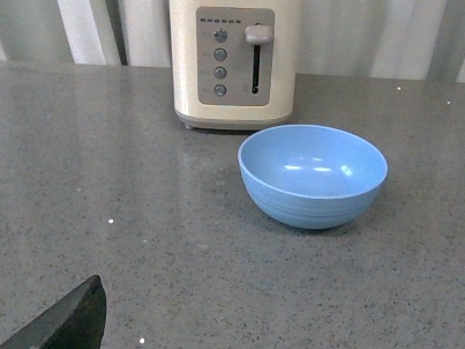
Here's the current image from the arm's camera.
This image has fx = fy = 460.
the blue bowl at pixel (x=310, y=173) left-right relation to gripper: right
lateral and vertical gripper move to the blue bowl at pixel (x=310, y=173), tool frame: 5.6 centimeters right; 15.5 centimeters down
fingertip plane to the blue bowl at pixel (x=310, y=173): 35.7 centimeters
